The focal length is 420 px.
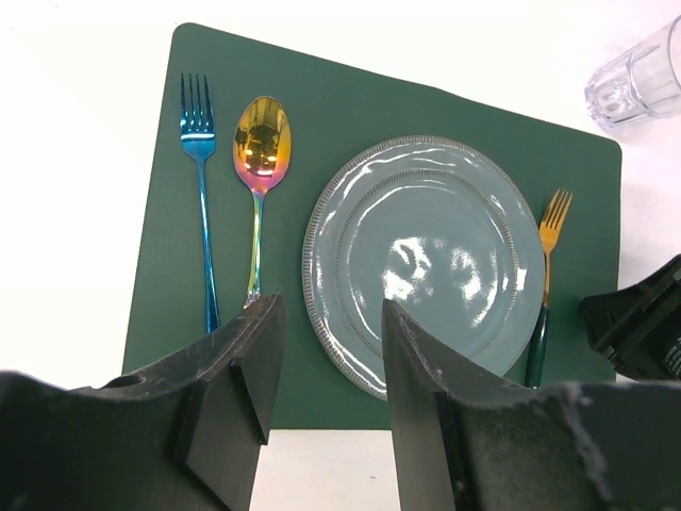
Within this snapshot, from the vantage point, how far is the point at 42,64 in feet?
0.920

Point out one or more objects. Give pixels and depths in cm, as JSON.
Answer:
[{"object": "grey-blue plate", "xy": [426, 261], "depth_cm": 35.3}, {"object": "iridescent spoon", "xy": [261, 144], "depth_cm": 29.9}, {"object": "blue fork", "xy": [200, 203], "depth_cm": 30.5}]

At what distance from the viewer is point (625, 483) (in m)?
0.029

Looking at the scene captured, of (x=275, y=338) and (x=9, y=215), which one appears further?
(x=9, y=215)

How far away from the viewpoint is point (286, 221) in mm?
325

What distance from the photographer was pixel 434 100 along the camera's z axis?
0.372 m

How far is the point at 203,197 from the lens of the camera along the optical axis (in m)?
0.305

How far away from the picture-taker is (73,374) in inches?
10.85

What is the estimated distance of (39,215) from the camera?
275mm

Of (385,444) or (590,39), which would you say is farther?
(590,39)

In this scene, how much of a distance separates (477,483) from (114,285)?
0.969 ft

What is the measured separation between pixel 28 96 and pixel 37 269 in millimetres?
117

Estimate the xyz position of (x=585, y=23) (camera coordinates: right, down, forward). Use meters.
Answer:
(0.254, -0.248, 0.434)

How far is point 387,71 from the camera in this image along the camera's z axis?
35.9cm

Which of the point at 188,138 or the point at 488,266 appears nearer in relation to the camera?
the point at 188,138

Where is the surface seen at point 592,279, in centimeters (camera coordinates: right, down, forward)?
(24.9, 2.0, 41.6)

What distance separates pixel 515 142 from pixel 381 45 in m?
0.155

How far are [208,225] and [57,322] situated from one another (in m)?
0.117
